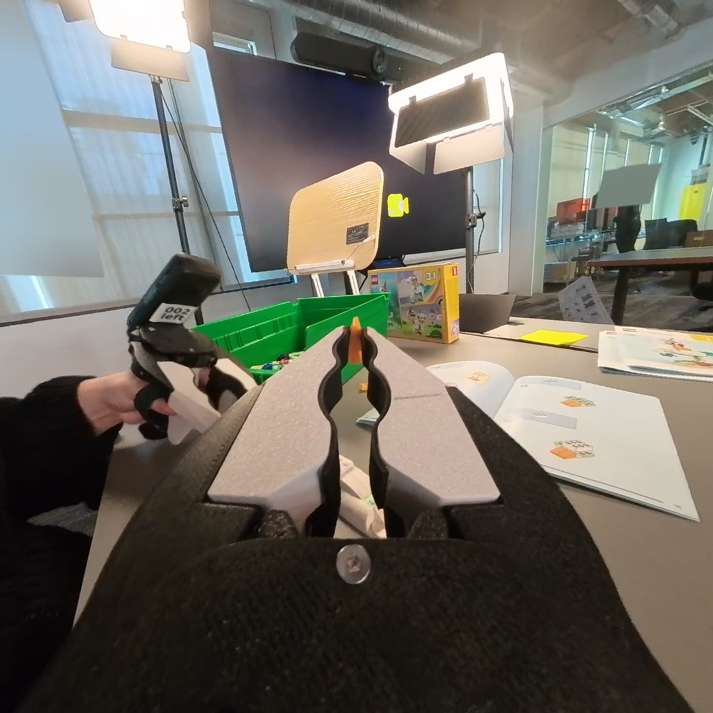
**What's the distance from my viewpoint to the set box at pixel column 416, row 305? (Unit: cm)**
58

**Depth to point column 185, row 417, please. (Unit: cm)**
25

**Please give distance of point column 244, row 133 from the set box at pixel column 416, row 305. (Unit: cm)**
146

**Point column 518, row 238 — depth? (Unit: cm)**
492

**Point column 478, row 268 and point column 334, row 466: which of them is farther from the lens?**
point column 478, row 268

